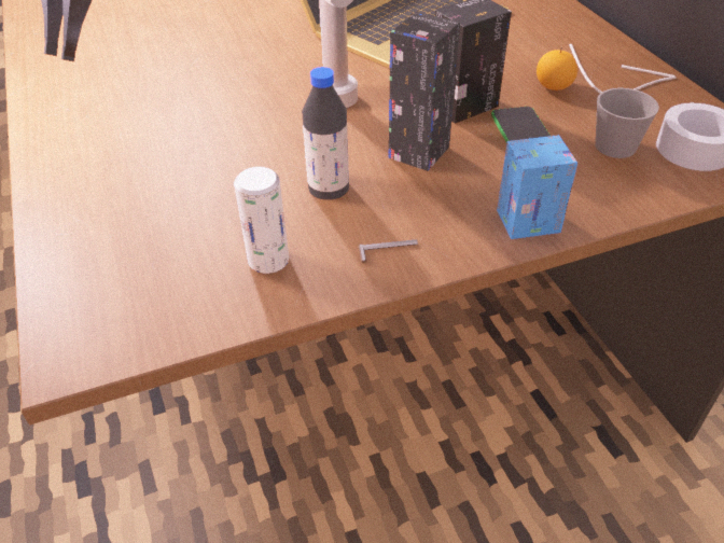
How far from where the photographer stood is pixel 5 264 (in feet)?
6.524

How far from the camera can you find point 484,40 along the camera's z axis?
3.496ft

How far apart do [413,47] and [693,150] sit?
44.5cm

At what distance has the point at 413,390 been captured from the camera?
1.657m

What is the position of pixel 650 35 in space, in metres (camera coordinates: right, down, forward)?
(0.545, -0.447, 1.320)

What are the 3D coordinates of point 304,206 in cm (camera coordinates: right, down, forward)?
(-8.2, -9.2, 99.6)

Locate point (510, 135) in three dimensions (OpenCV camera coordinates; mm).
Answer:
(233, -214, 1102)

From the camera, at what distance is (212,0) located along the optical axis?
149.3cm

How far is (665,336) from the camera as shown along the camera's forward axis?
151.5 centimetres

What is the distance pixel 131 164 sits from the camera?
1.074 metres

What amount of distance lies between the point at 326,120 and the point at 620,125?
1.427 ft

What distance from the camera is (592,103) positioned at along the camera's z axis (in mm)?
1180

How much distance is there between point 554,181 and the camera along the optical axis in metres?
0.881

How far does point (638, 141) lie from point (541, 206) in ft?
0.840

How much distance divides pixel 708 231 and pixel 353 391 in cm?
83.6

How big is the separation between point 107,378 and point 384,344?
1.034m

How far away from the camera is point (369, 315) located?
86.4 cm

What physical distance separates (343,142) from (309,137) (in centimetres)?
4.6
